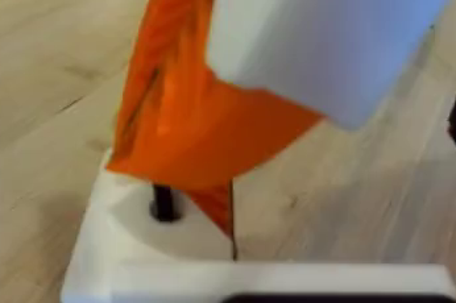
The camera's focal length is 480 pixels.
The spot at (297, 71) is 243 mm above the table.
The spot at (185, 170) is 213 mm above the table.
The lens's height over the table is 284 mm.
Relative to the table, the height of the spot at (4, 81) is 0 mm.
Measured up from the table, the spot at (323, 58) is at 245 mm.
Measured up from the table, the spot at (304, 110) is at 234 mm.
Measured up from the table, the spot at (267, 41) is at 248 mm.
